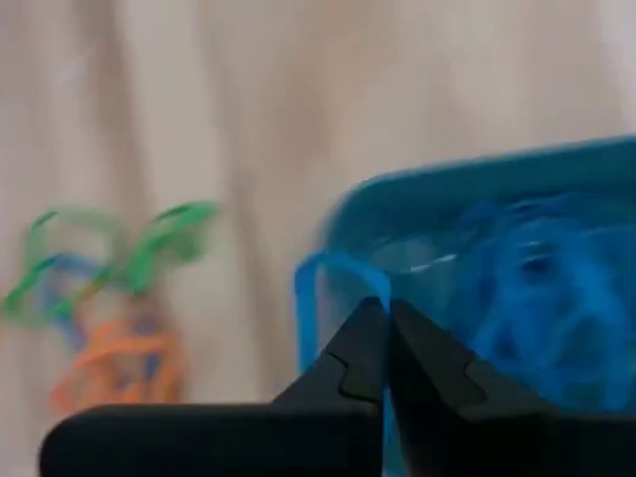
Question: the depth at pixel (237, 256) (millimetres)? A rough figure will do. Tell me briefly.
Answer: 209 mm from the camera.

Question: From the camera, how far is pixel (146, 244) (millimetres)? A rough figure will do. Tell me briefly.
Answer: It's about 211 mm away.

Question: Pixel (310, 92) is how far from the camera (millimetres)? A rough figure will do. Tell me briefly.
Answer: About 215 mm from the camera.

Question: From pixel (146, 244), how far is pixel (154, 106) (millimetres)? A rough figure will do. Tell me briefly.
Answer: About 71 mm.

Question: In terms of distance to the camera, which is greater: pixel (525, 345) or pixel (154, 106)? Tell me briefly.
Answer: Pixel (154, 106).

